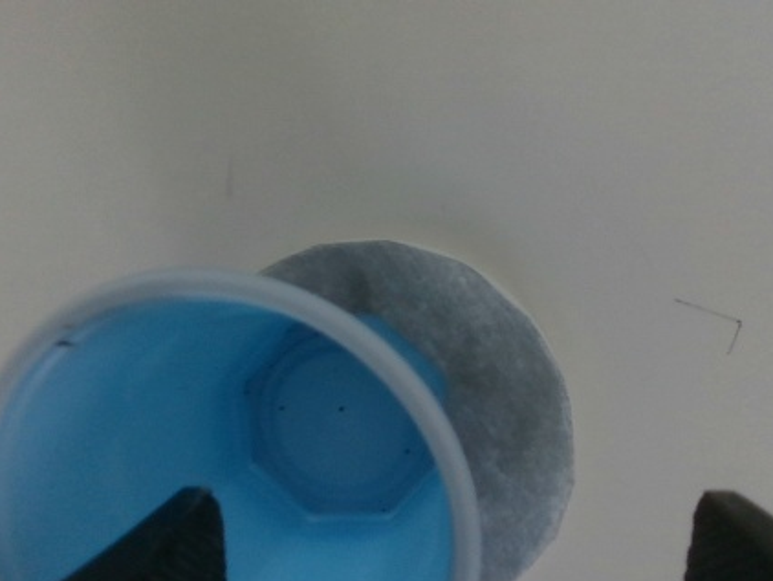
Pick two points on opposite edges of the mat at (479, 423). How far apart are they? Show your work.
True span ~ 8.1 cm
Edges: (360, 242), (554, 536)
Span in the image = sqrt((554 - 360)**2 + (536 - 242)**2) = 352 px
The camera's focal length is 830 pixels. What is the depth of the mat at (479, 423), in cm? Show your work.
Distance from the camera = focal length * true span / span in the image = 830 * 8.1 / 352 = 19.1 cm
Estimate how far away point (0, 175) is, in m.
0.190
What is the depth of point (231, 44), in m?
0.180
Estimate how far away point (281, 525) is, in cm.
19.0
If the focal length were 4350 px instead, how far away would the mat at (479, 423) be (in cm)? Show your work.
Distance from the camera = focal length * true span / span in the image = 4350 * 8.1 / 352 = 100.1 cm
